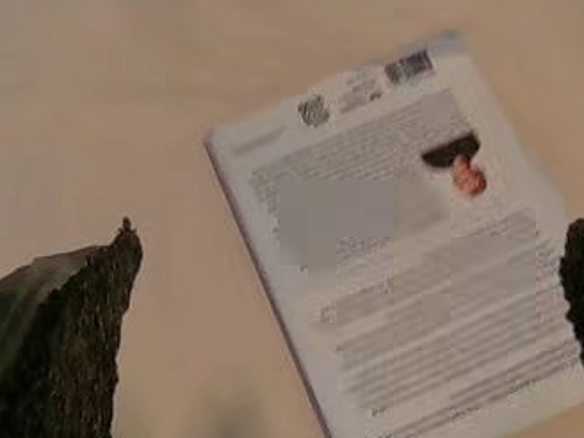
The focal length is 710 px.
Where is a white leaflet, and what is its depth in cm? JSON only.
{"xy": [408, 253], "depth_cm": 33.8}
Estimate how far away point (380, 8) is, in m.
0.406
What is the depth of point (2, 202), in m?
0.368
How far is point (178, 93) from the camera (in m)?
0.391
